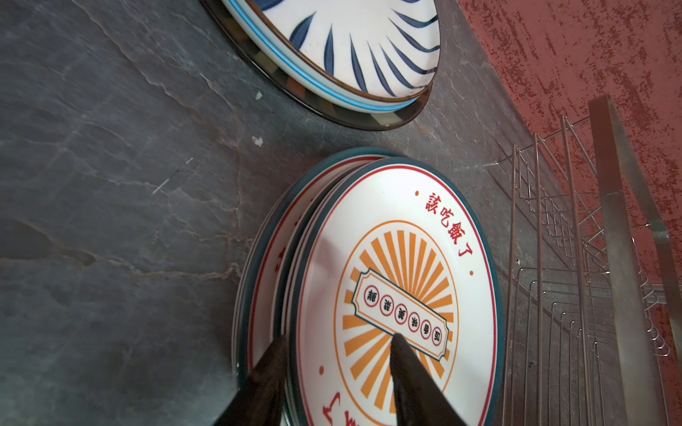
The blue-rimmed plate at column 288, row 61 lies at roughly 0.13 metres from the camera.
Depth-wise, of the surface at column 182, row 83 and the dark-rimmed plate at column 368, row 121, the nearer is the surface at column 182, row 83.
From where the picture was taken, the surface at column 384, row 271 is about 0.15 metres away.
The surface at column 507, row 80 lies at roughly 0.43 metres from the camera.
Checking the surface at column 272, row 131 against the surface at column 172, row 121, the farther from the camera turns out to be the surface at column 272, row 131.
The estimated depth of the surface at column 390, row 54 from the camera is 0.19 metres.
